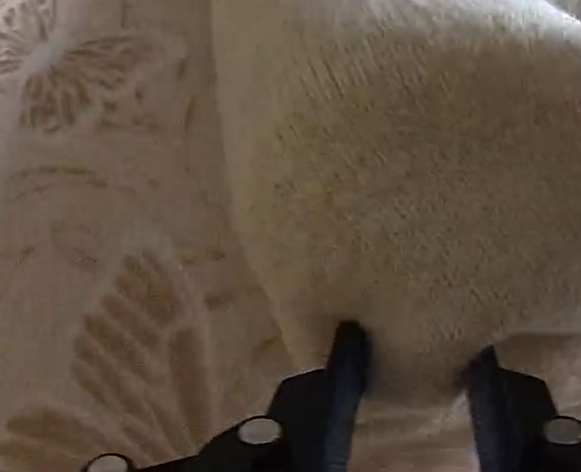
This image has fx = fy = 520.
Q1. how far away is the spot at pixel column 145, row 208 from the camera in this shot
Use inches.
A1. 6.8in

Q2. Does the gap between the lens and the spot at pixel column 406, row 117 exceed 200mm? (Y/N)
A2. N

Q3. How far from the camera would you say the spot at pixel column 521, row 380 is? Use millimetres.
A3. 87mm

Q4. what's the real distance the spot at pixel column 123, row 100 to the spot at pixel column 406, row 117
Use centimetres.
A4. 12.8cm

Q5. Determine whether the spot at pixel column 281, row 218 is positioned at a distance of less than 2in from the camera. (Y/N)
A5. N

